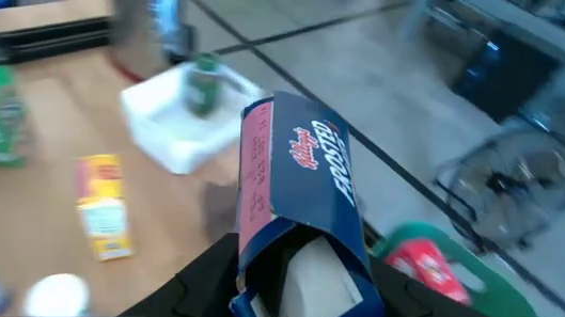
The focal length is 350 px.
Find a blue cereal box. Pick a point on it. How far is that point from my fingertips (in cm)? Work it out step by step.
Where the fingertips would meet: at (284, 250), depth ≈ 10.9 cm
Blue cereal box: at (307, 305), depth ≈ 6.6 cm
Forward = object depth − fingertip depth = 6.6 − 10.9 = -4.3 cm
Right of the fingertips ≈ 0.0 cm
Down from the fingertips ≈ 0.3 cm
Straight-line distance = √(forward² + right² + down²) = √((-4.3)² + 0.0² + 0.3²) = 4.3 cm
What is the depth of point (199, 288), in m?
0.07
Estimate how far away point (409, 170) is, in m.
1.93
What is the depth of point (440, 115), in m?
2.33
